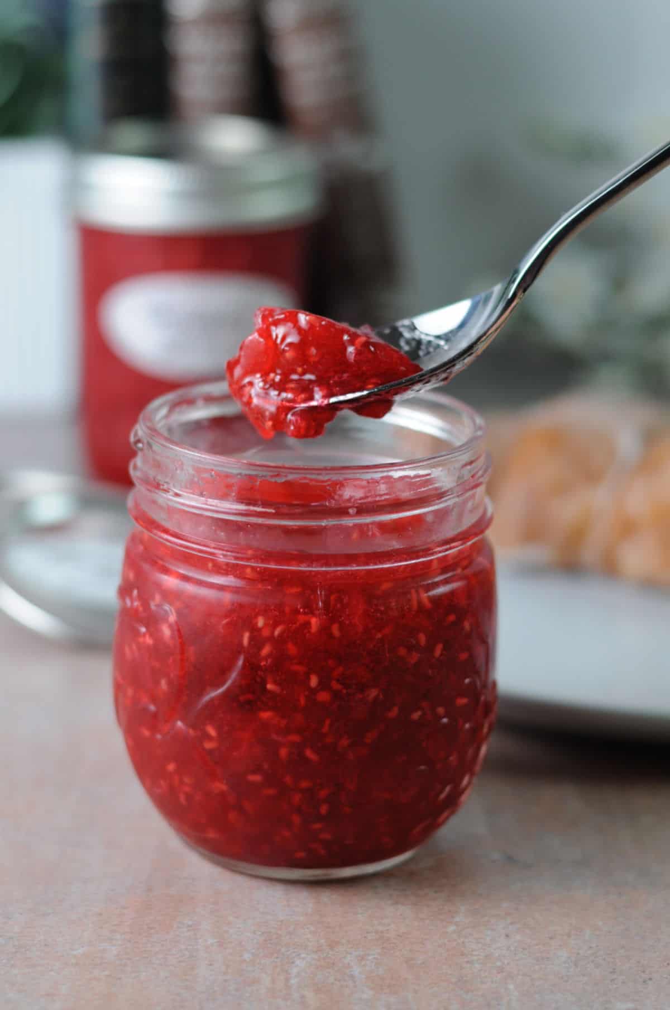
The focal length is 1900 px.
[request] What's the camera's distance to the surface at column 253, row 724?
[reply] 13.5 in
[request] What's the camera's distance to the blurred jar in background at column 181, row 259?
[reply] 22.2 in
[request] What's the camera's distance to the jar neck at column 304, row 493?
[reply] 13.5 in
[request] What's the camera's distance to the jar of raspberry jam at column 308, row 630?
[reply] 13.3 in
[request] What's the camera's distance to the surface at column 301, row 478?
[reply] 13.4 in
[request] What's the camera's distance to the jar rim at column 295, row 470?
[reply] 13.3 in
